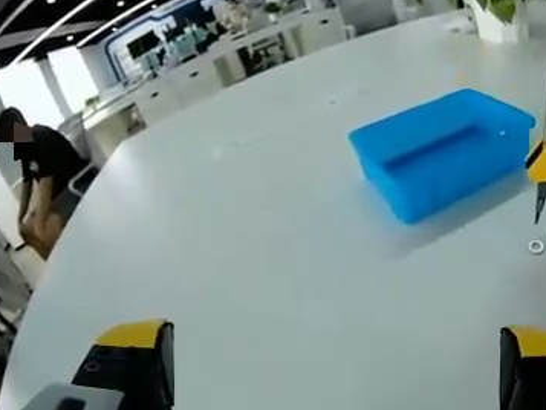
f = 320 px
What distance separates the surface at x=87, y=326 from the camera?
35.5 centimeters from the camera.

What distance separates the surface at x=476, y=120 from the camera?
33.3 centimeters from the camera.

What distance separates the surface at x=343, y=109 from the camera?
54.2 centimeters from the camera.

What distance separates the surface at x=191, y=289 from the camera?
33.6 centimeters from the camera.

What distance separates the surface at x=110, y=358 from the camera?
8.2 centimeters from the camera.

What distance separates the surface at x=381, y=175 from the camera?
27.6 centimeters from the camera.

